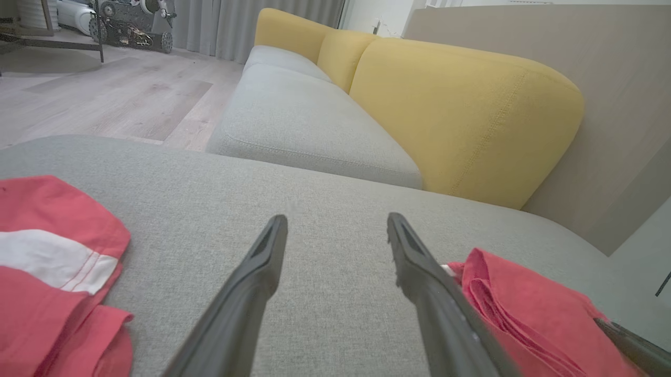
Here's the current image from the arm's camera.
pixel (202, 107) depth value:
1555 millimetres
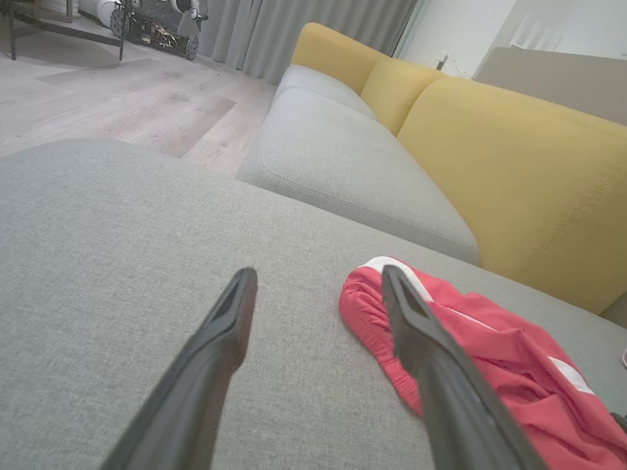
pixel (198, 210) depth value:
332 millimetres
